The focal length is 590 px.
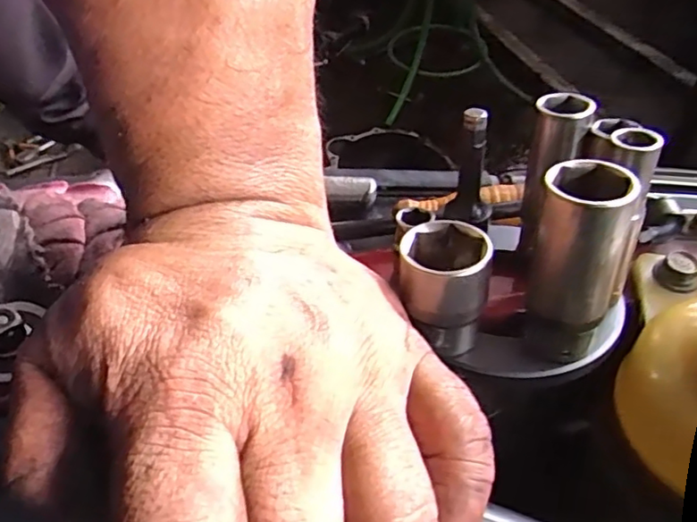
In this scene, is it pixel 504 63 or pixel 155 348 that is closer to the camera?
pixel 155 348

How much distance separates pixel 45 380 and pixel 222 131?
0.08m

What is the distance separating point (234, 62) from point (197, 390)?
0.09 m

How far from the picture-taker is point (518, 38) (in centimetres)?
231.5

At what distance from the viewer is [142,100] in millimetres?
158

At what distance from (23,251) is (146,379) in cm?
11.8

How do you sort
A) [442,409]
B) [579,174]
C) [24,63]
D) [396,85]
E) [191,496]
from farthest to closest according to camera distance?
1. [396,85]
2. [24,63]
3. [579,174]
4. [442,409]
5. [191,496]

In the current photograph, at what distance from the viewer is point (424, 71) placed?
219.0 cm

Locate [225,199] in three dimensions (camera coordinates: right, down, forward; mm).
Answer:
(-35, -18, 171)

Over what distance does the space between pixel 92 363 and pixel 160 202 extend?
52 mm

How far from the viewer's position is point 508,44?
7.791 feet

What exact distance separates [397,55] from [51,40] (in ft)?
6.03

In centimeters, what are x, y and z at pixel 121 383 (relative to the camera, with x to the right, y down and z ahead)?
(-5.0, 2.7, 13.1)

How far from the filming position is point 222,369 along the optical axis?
130 mm

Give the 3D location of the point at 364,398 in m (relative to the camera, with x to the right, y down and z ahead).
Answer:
(0.004, 0.033, 0.144)

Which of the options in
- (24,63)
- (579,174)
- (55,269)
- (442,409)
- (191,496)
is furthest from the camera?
(24,63)

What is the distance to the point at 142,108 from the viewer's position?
159mm

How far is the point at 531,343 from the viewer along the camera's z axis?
0.640ft

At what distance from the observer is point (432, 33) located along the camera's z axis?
7.346 feet

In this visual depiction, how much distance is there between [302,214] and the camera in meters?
0.19

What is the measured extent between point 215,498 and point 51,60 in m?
0.74

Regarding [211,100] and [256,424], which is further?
[211,100]

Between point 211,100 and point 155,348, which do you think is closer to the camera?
point 155,348
